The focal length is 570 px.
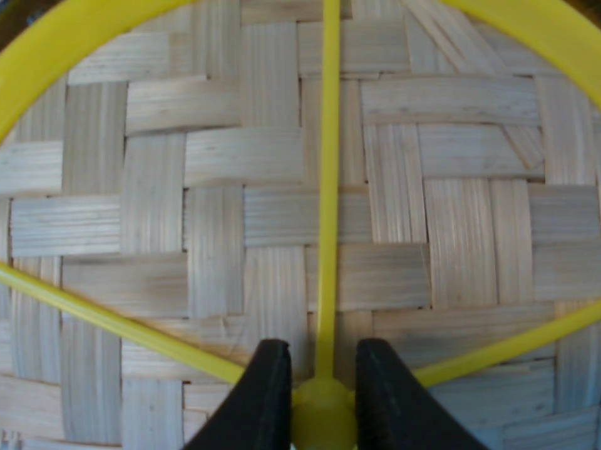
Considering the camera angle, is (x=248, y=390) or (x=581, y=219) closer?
(x=248, y=390)

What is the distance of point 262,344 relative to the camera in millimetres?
113

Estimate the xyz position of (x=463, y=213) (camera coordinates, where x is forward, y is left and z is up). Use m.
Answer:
(0.125, -0.036, 0.003)

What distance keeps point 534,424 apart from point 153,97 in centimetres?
11.3

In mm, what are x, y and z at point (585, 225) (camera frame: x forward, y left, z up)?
(128, -64, 0)

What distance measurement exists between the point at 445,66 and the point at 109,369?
0.334 feet

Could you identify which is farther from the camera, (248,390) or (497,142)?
(497,142)

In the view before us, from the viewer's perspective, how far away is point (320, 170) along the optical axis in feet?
0.417

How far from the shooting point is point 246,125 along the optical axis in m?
0.128

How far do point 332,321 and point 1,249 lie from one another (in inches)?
3.05

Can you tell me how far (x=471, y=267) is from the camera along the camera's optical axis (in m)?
0.125

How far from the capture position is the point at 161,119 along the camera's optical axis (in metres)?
0.130

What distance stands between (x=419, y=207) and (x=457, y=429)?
0.056m

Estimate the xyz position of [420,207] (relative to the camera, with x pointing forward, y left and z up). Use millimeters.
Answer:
(126, -27, 4)

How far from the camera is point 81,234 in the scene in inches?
5.07

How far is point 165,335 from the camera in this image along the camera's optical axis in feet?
0.412

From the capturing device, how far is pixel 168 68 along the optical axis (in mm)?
133

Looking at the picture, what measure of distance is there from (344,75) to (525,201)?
0.162 feet

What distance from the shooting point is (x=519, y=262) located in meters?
0.125

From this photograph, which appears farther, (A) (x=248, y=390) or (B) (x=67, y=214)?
(B) (x=67, y=214)
